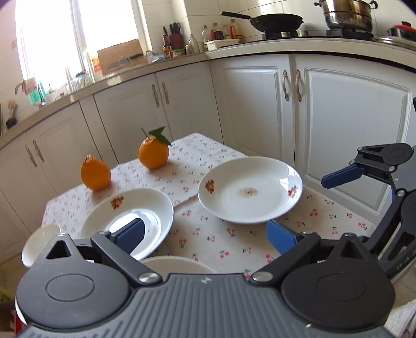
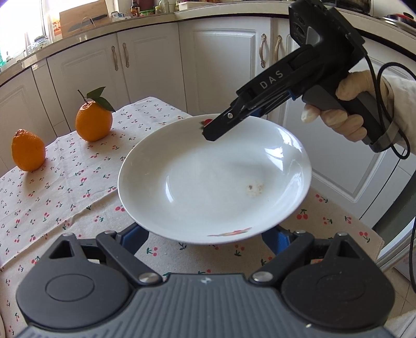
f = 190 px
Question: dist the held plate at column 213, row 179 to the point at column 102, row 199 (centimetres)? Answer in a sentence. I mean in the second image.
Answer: In the real scene, the held plate at column 213, row 179 and the point at column 102, row 199 are separated by 15cm, point to point.

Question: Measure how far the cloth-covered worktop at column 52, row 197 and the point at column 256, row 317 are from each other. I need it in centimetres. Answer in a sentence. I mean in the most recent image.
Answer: A straight line from the cloth-covered worktop at column 52, row 197 to the point at column 256, row 317 would be 33cm long.

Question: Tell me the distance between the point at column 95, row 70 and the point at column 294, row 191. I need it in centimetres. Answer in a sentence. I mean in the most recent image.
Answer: The distance of the point at column 95, row 70 from the point at column 294, row 191 is about 104cm.

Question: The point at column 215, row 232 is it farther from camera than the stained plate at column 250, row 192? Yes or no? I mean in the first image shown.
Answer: No.

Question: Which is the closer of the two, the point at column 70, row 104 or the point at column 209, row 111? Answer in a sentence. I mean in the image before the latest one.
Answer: The nearer to the camera, of the point at column 70, row 104 and the point at column 209, row 111, is the point at column 70, row 104.

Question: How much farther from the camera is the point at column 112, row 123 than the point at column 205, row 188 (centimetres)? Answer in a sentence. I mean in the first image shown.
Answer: How much farther the point at column 112, row 123 is than the point at column 205, row 188 from the camera: 64cm.

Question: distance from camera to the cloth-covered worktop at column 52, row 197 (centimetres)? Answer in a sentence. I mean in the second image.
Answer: The estimated depth of the cloth-covered worktop at column 52, row 197 from the camera is 24cm.

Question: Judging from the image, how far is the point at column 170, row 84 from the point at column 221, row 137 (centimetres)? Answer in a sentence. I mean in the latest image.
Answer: In the real scene, the point at column 170, row 84 and the point at column 221, row 137 are separated by 105cm, point to point.

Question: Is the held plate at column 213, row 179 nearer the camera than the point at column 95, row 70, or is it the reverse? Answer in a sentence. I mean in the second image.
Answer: Weighing the held plate at column 213, row 179 against the point at column 95, row 70 for camera distance, the nearer is the held plate at column 213, row 179.

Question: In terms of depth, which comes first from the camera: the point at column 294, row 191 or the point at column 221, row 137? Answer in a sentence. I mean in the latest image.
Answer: For the point at column 294, row 191 versus the point at column 221, row 137, closer to the camera is the point at column 294, row 191.

